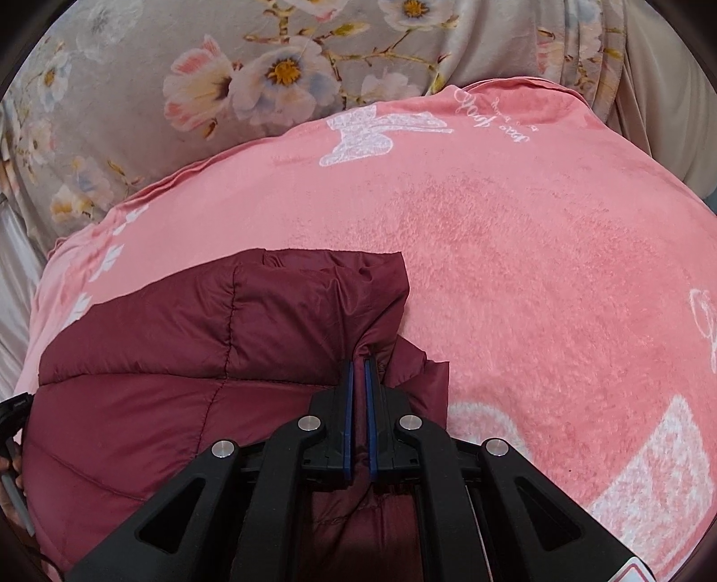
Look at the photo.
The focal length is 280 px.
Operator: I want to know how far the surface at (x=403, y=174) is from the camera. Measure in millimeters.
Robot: ~270 millimeters
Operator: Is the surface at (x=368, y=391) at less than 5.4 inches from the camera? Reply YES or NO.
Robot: YES
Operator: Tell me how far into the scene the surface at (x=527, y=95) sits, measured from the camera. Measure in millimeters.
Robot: ~380 millimeters
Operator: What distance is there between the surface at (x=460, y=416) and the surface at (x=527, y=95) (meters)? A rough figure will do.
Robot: ~0.63 meters
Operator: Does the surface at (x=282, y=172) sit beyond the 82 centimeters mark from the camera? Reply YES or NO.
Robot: NO
